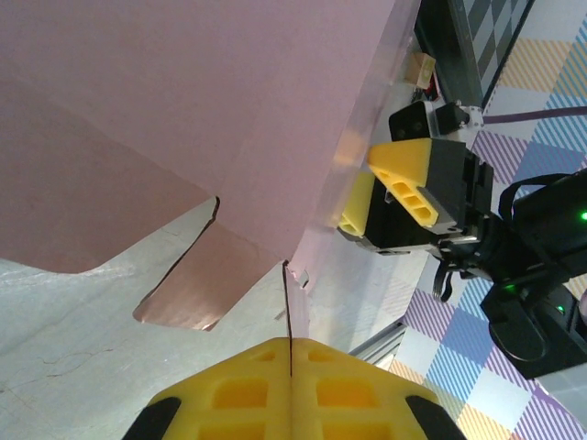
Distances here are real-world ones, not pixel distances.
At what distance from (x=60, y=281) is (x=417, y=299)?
2.444 feet

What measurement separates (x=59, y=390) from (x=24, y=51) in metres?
0.166

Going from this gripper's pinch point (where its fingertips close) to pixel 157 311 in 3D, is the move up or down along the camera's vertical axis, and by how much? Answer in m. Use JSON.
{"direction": "down", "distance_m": 0.021}

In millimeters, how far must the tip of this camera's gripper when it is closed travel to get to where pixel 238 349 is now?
234

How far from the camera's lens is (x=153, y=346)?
0.760ft

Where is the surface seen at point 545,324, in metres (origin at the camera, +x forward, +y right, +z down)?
(0.284, 0.205, 0.082)

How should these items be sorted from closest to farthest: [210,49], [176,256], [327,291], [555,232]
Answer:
[210,49] → [176,256] → [555,232] → [327,291]

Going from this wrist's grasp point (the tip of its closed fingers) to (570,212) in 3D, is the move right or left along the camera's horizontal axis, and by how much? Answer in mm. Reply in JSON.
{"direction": "right", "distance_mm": 200}

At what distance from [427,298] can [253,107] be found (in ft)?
2.239

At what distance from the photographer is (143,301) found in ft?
0.695

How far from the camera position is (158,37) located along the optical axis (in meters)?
0.162

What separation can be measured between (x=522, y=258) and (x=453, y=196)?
0.397 feet

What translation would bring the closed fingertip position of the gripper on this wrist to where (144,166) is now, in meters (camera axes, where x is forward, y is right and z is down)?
(0.088, -0.073, -0.063)

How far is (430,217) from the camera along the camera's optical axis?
23.5 centimetres

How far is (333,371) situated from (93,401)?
201 millimetres

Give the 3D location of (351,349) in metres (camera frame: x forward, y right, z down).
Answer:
(0.557, 0.098, 0.199)

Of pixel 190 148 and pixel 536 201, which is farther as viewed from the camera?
pixel 536 201

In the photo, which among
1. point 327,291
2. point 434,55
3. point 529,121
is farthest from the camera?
point 529,121

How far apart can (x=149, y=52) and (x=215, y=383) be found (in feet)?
0.492

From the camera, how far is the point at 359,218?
0.967 feet

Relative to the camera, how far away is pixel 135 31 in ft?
0.504

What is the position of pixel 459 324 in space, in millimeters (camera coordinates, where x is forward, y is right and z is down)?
(738, 352, 214)

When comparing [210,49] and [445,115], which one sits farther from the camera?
[445,115]

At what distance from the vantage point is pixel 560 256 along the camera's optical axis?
27.0 centimetres

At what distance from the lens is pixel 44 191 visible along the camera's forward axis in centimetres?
15.0

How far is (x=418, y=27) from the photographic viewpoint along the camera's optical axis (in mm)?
303

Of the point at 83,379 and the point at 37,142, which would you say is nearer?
the point at 37,142
